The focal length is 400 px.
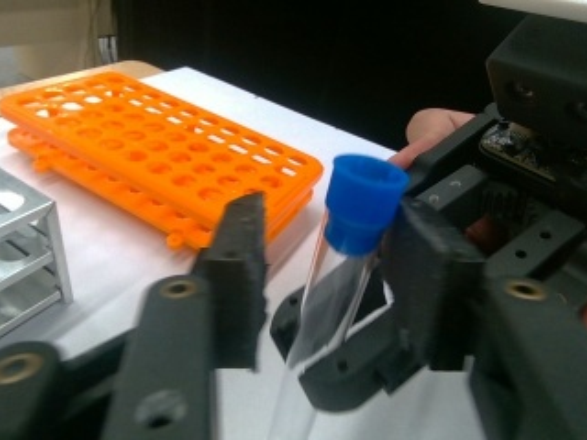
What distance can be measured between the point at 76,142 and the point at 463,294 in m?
0.289

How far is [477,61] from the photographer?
3.037 ft

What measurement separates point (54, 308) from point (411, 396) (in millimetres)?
216

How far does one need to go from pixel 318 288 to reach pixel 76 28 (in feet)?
6.125

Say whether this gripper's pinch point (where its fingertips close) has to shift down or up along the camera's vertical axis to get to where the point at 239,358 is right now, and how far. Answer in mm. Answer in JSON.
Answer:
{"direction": "down", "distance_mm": 28}

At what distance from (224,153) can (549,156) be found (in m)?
0.231

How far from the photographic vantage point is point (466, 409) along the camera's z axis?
0.773 feet

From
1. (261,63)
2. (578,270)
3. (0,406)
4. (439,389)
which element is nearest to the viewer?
(0,406)

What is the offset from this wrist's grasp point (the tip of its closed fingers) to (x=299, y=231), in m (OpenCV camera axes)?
(-0.002, 0.008, 0.223)

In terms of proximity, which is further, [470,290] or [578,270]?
[578,270]

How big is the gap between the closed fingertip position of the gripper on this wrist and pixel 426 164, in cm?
6.6

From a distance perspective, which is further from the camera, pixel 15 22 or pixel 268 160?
pixel 15 22

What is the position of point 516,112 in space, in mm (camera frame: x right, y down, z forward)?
(77, -37, 139)

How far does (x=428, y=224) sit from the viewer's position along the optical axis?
0.280ft

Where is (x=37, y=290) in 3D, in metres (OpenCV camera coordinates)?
(-0.141, 0.039, 0.215)

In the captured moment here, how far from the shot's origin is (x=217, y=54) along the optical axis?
1.304 m

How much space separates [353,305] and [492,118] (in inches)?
4.03

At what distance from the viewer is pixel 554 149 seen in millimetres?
135

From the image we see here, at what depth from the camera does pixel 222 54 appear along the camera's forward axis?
4.239 feet

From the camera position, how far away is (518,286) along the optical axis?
71 millimetres

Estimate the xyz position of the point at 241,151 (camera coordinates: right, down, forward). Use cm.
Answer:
(-4.3, -5.7, 32.8)

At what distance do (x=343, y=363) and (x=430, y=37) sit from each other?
3.379ft

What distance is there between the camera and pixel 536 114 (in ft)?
0.430

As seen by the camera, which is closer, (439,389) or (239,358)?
(239,358)

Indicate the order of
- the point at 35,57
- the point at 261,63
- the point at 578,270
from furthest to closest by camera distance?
the point at 35,57
the point at 261,63
the point at 578,270

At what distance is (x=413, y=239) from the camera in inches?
3.39

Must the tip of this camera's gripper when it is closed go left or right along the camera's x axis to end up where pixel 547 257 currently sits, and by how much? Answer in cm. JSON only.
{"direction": "right", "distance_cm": 6.4}
